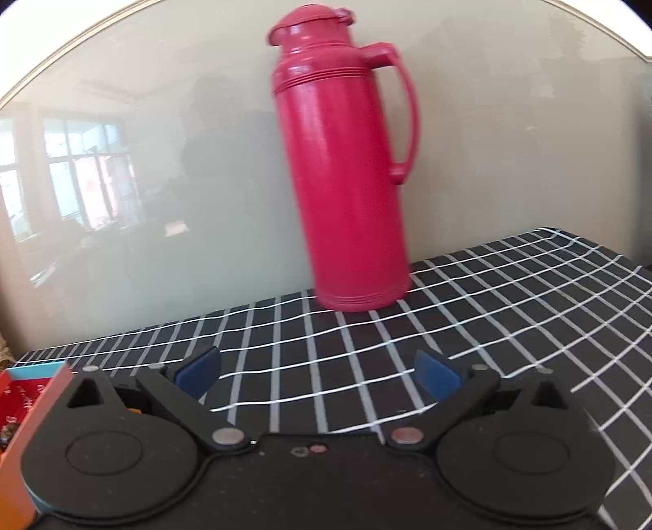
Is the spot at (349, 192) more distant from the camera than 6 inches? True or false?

True.

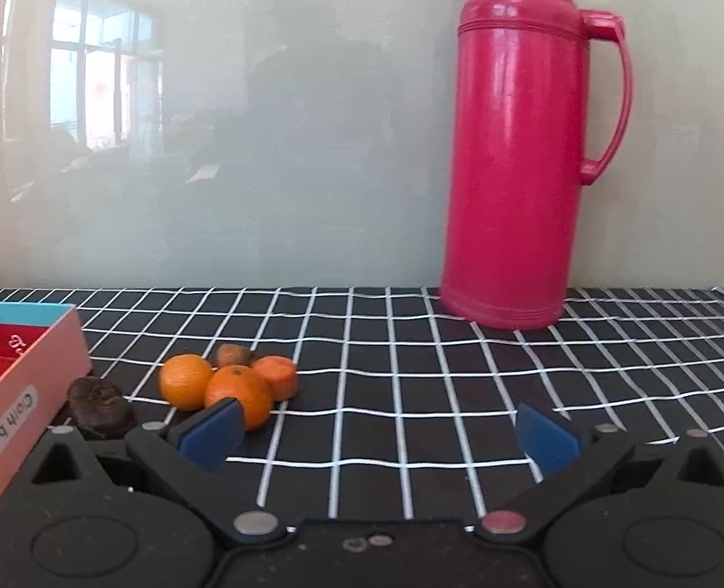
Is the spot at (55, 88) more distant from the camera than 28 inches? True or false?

False.

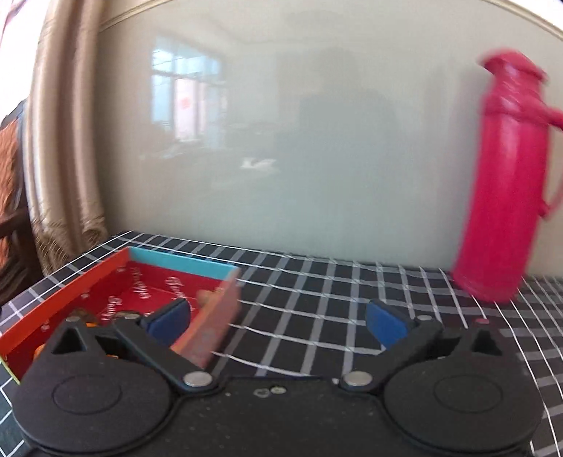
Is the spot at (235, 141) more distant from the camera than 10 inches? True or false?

True.

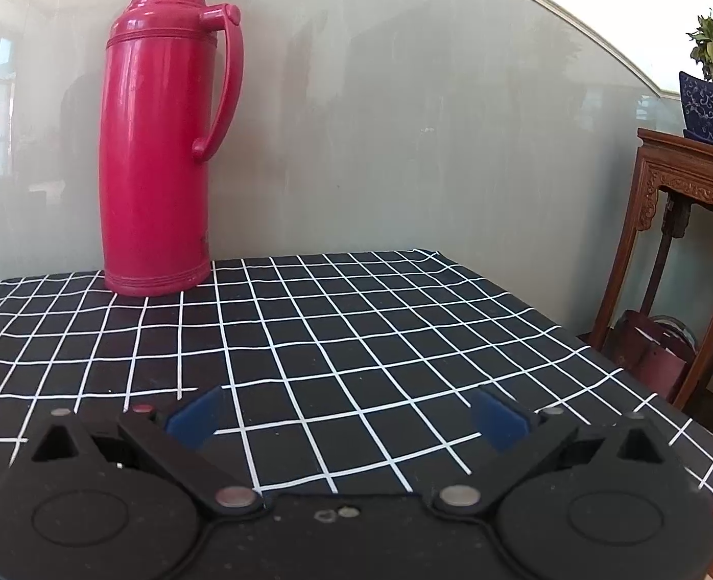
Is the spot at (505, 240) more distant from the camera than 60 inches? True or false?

False.

